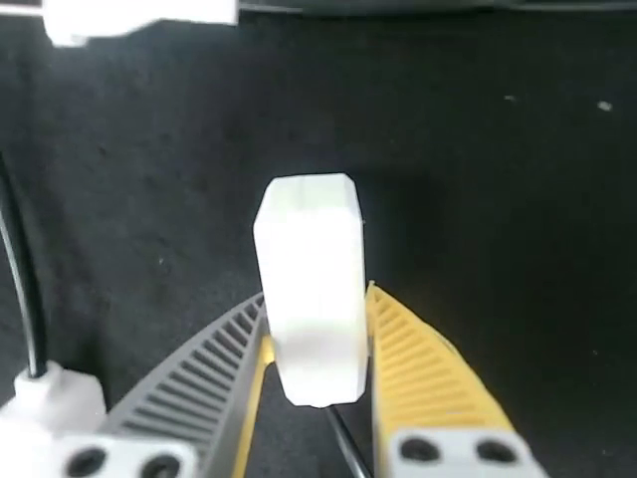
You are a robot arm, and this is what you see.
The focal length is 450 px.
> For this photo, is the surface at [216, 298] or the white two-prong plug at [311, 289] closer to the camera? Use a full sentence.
When the surface at [216, 298] and the white two-prong plug at [311, 289] are compared by distance to the camera, the closer is the white two-prong plug at [311, 289].
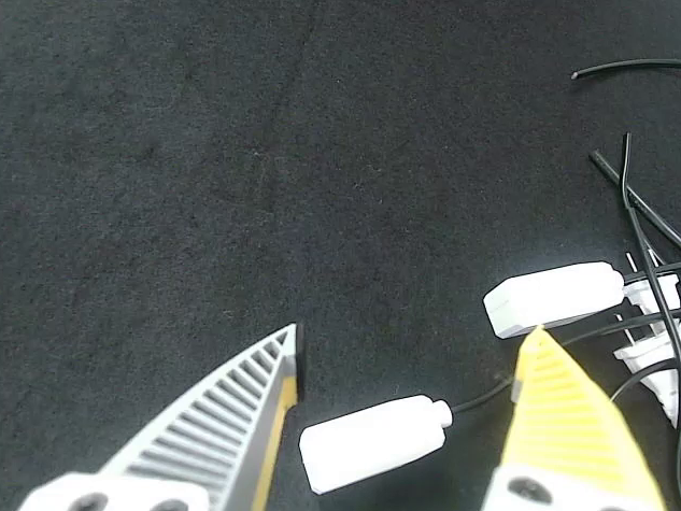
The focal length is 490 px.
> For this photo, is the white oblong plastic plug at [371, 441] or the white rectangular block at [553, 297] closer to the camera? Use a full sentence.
When the white oblong plastic plug at [371, 441] and the white rectangular block at [553, 297] are compared by distance to the camera, the closer is the white oblong plastic plug.
